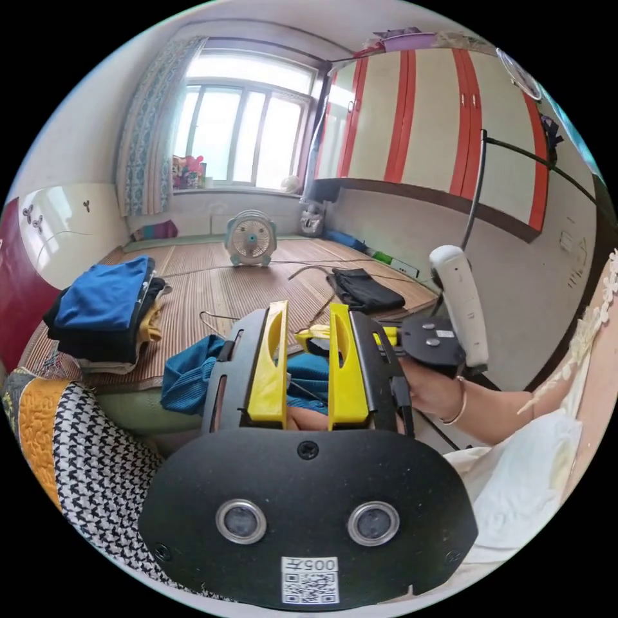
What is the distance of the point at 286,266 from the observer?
3.686ft

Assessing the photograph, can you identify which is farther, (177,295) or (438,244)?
(438,244)

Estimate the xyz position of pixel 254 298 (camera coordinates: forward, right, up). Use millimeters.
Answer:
(752, -240, 60)

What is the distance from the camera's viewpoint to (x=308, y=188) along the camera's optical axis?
171.1 cm

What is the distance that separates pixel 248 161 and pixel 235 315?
2139mm

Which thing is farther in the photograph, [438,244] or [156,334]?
[438,244]

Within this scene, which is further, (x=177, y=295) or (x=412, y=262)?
(x=412, y=262)

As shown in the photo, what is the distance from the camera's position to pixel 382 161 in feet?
3.164

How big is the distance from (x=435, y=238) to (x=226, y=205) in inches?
81.08

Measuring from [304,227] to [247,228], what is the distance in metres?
1.207

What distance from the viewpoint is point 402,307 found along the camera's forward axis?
0.898 m

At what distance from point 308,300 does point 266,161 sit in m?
2.133

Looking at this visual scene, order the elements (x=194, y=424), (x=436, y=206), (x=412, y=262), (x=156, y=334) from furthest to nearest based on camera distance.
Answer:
(x=412, y=262) > (x=436, y=206) > (x=156, y=334) > (x=194, y=424)

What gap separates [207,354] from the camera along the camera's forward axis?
453mm

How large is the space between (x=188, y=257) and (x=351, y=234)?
173.9 centimetres

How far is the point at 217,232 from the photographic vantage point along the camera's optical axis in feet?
5.552

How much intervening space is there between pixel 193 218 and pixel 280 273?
1360mm

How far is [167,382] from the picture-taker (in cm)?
35.3

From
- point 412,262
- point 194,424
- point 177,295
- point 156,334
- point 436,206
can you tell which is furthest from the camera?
point 412,262

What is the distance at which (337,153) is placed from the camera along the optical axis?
1.235 meters

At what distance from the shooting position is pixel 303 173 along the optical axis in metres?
1.889

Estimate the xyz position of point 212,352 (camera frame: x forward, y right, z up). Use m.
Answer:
(0.464, -0.279, -0.114)

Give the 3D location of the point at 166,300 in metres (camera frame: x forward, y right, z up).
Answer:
(0.624, -0.613, 0.048)
